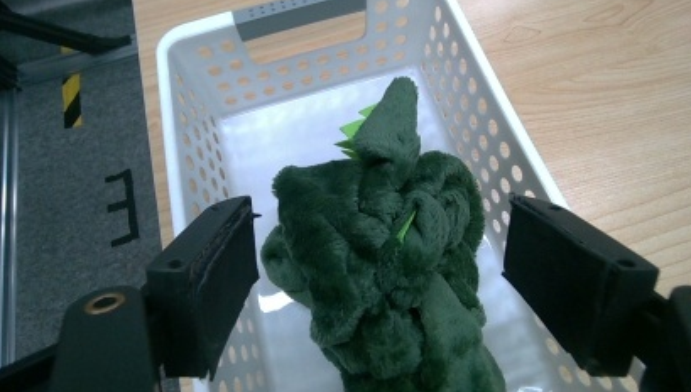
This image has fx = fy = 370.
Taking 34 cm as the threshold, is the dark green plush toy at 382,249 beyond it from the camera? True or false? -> false
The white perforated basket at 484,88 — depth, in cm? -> About 19.4 cm from the camera.
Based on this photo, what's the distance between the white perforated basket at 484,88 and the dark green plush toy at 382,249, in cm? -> approx 10.9 cm
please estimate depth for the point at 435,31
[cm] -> Approximately 23.5 cm.
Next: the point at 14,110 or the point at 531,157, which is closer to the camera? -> The point at 531,157 is closer to the camera.
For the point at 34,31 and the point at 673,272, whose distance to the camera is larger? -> The point at 34,31.
